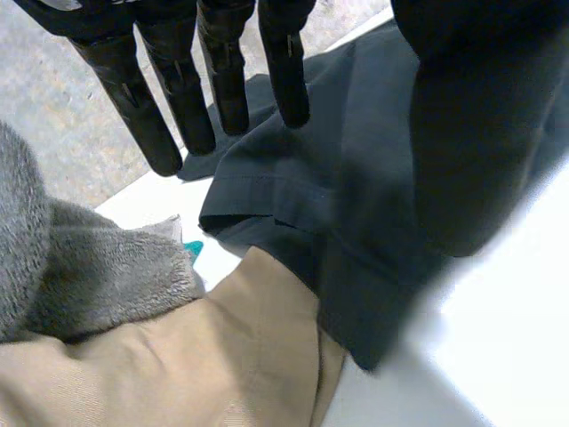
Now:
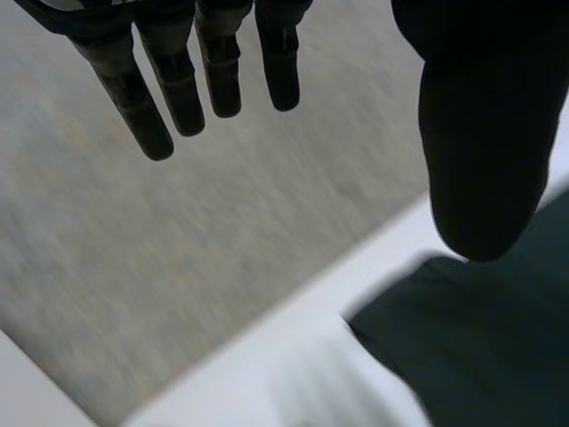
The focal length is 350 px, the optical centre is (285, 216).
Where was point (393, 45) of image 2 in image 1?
out of view
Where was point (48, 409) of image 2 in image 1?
out of view
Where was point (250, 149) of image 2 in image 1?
out of view
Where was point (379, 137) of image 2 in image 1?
out of view
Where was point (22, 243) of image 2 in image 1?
out of view
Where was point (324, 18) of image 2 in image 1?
out of view
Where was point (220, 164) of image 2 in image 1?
out of view
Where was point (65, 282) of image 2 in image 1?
out of view
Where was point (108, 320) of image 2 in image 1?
out of view
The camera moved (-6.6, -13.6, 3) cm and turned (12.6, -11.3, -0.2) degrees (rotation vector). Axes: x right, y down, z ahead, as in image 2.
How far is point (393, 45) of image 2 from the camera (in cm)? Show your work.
In image 1: out of view, so can't triangulate
Depth by eye ≈ 64.2 cm
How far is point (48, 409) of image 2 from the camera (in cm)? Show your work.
In image 1: out of view, so can't triangulate
Depth by eye ≈ 55.5 cm
